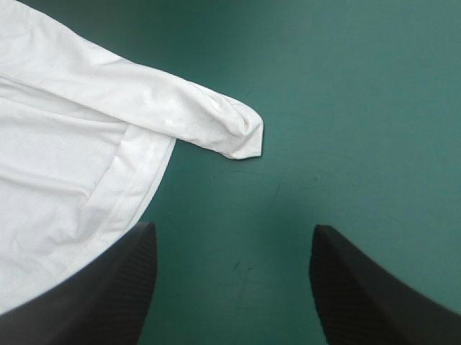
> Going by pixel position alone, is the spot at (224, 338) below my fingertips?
yes
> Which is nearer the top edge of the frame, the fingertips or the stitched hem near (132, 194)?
the stitched hem near (132, 194)
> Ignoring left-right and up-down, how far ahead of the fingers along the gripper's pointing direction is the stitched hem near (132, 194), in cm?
22.7 cm
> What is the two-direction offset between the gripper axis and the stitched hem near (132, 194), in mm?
102 mm to the left, 94 mm down
